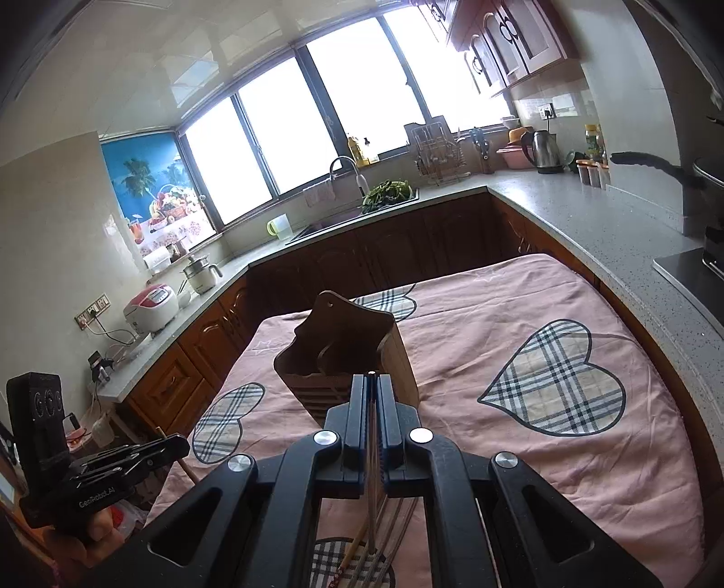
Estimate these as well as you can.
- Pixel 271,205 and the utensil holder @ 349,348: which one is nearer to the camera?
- Going with the utensil holder @ 349,348.
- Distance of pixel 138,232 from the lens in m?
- That's 1.39m.
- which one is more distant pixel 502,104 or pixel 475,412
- I'd go with pixel 502,104.
